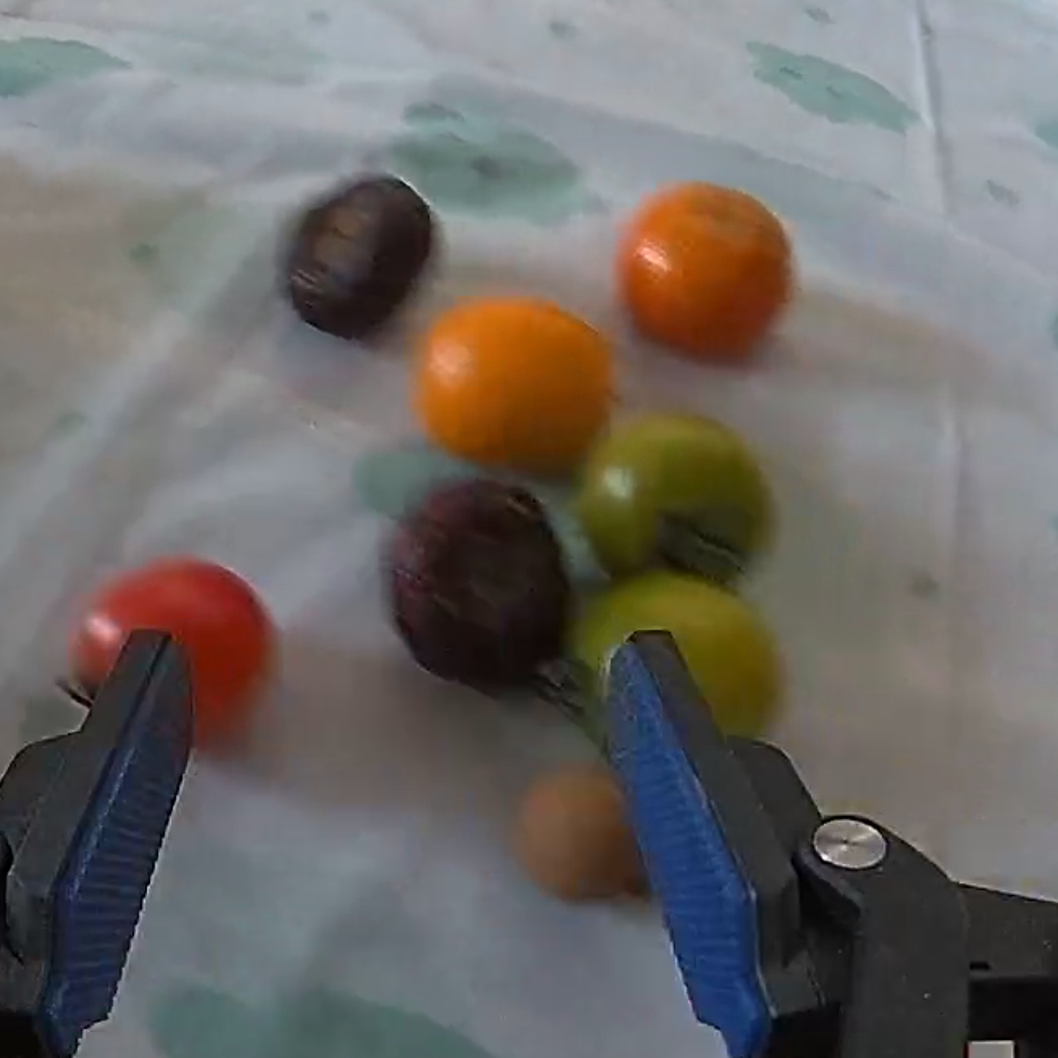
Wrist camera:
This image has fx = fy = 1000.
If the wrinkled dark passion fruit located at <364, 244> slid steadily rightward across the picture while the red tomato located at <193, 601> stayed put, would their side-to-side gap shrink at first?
no
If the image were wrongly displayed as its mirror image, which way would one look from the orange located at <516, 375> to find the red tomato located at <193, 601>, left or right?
right
